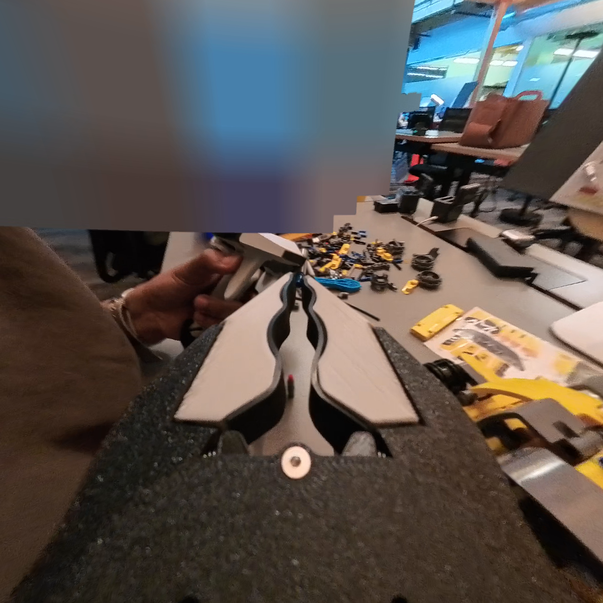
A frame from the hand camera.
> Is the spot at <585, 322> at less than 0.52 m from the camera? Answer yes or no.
Yes
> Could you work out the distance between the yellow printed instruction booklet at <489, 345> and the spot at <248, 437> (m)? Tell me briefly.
About 0.342 m.
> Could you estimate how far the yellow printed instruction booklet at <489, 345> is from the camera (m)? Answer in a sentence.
It's 0.309 m away.
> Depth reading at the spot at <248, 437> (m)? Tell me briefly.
0.070 m or so.
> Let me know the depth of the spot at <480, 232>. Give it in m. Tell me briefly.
0.596 m or so.
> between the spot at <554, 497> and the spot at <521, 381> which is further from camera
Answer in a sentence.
The spot at <521, 381> is further away.
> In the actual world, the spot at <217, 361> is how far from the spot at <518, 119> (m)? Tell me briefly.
Around 2.424 m, point to point.
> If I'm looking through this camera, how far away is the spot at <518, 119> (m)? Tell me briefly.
Close to 1.634 m.
